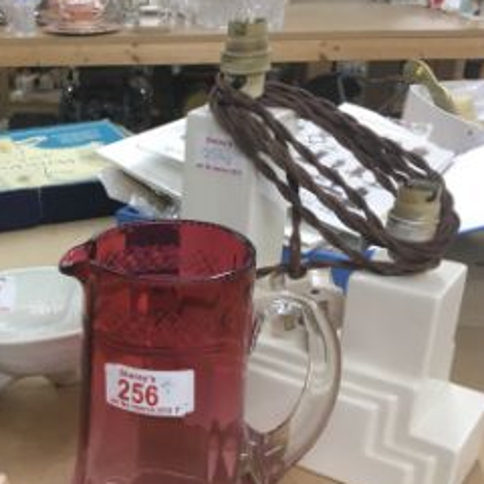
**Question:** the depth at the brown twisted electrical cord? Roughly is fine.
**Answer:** 757 millimeters

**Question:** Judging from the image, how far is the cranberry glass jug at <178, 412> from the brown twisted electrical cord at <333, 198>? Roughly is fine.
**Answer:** 152 millimeters

